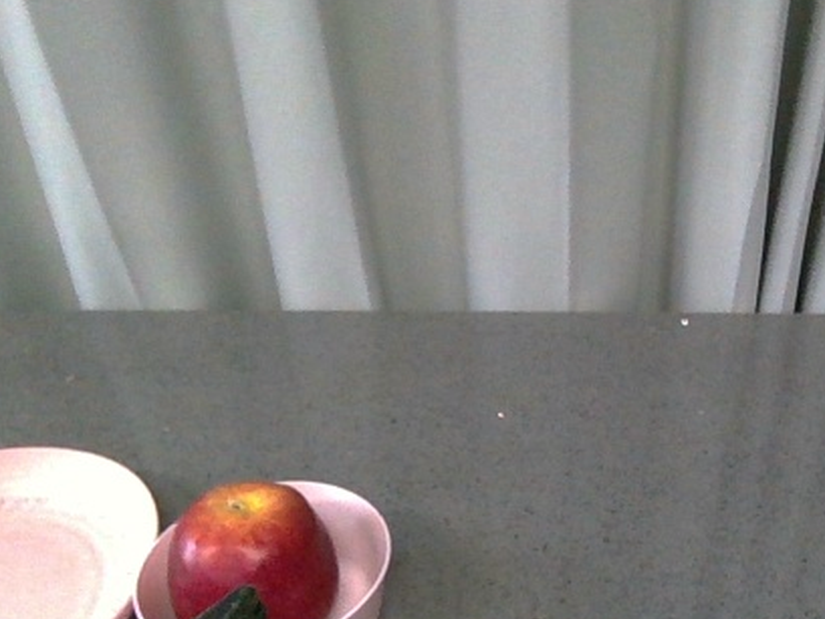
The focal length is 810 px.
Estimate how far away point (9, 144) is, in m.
0.658
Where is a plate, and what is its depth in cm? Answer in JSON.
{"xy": [17, 549], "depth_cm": 44.7}
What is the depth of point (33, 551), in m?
0.446
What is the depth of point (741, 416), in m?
0.572
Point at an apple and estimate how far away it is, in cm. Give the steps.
Pixel: (251, 535)
Edge pixels: (168, 565), (337, 565)
Span in the image = 337 - 168 = 169 px
Actual span ≈ 7.5 cm
Depth = focal length · actual span / span in the image = 810 · 7.5 / 169 = 35.9 cm
